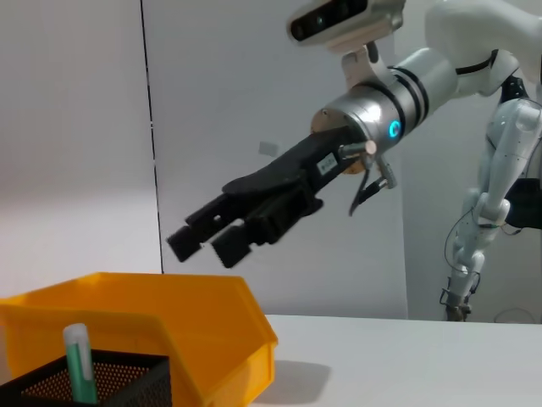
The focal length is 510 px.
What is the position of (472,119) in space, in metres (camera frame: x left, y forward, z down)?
(-0.915, 2.304, -0.379)

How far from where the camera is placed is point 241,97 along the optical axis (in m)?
0.82

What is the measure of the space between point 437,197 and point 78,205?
1962 millimetres

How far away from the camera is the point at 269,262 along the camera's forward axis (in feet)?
2.72

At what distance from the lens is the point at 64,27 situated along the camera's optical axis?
0.66 meters

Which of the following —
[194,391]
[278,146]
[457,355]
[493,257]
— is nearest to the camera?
[194,391]

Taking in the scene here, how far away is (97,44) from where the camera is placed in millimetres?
732

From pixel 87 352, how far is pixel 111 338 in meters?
0.07

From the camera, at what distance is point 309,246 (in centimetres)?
81.3

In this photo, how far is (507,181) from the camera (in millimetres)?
1701

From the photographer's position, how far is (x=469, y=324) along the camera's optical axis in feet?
2.30

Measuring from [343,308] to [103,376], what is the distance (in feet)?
1.70

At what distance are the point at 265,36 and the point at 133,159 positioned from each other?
0.923 ft

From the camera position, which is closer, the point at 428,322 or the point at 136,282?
the point at 136,282

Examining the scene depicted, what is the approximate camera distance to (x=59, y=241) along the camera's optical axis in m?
0.64

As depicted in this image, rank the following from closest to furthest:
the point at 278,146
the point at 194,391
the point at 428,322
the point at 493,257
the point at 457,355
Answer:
1. the point at 194,391
2. the point at 457,355
3. the point at 428,322
4. the point at 278,146
5. the point at 493,257

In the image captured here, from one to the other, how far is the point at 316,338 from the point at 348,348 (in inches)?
2.07

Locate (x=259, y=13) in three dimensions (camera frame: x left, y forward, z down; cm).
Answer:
(0.9, 80.9, -30.0)

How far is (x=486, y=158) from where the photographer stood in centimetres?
187.1

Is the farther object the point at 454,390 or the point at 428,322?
the point at 428,322

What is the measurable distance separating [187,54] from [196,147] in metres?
0.15

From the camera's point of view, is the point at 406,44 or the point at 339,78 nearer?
the point at 339,78

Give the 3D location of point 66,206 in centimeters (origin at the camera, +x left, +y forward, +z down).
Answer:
(24.8, 65.0, 0.1)
